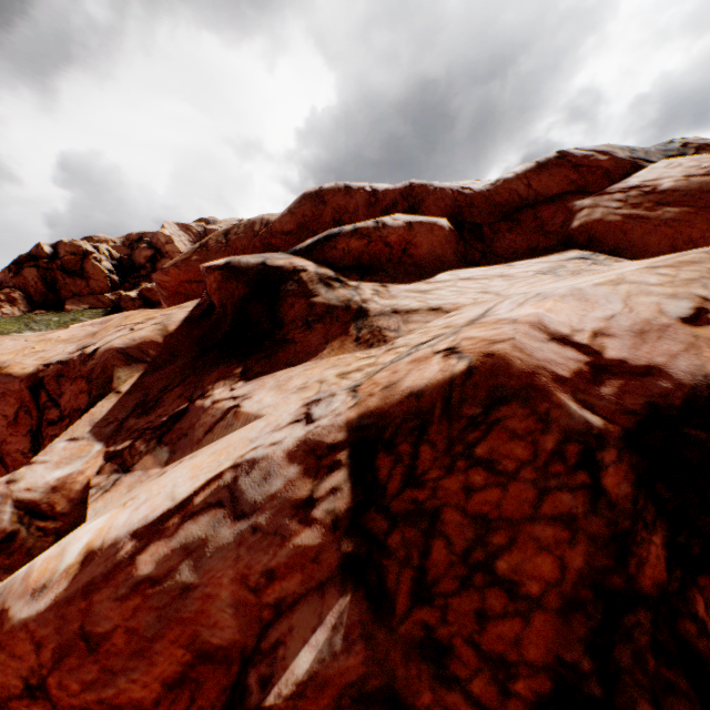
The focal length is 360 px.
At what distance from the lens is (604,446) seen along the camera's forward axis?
12.8ft

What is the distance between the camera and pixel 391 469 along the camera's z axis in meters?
5.18

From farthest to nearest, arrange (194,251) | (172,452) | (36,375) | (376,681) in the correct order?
(194,251)
(36,375)
(172,452)
(376,681)

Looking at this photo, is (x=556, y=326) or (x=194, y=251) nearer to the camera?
(x=556, y=326)

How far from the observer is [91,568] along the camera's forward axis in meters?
4.90

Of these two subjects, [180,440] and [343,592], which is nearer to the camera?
[343,592]

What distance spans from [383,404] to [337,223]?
48.2 feet

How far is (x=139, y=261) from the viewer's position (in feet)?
229

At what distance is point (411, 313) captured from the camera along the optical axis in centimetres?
1039

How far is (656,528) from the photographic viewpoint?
3.87 metres

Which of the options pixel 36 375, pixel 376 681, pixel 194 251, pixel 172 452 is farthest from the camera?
pixel 194 251

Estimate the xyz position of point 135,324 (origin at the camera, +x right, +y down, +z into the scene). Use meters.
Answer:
(-10.02, -1.40, 16.23)

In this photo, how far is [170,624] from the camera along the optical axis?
4.63m

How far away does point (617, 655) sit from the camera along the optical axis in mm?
3471

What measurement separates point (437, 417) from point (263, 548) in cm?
301

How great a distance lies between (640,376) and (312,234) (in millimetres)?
17090

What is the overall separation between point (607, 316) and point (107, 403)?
47.1 ft

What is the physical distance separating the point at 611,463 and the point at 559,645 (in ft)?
6.15

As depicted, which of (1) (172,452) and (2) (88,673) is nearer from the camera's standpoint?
(2) (88,673)

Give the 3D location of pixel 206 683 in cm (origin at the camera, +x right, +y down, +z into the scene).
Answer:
(-189, 419, 452)

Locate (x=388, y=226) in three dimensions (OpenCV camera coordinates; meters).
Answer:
(1.44, -5.44, 15.08)

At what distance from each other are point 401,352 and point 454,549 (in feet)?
14.2

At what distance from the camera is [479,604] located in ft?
12.9
